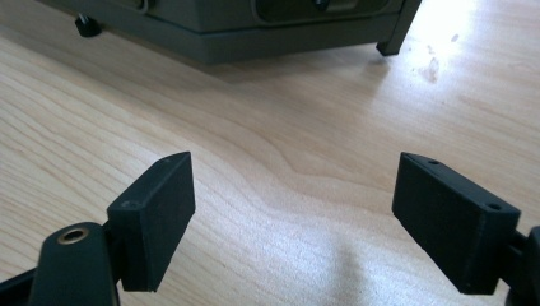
- From where this photo was taken, how far away is the point at (113, 123) in cm? Answer in JSON.
- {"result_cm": 18}
- What distance separates the point at (446, 21) from the camera in cm? Answer in JSON.
- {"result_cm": 27}
- At what distance from the camera does the point at (84, 51) appear in cm? Answer in JSON.
- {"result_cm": 23}
- nearer the camera? the point at (474, 98) or the point at (171, 213)
Answer in JSON.
- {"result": "point at (171, 213)"}
- What is the depth value of the point at (84, 103) in cm? Answer in JSON.
- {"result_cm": 19}
- Distance of the point at (429, 109) from the lens in cm? Answer in JSON.
- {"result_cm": 20}
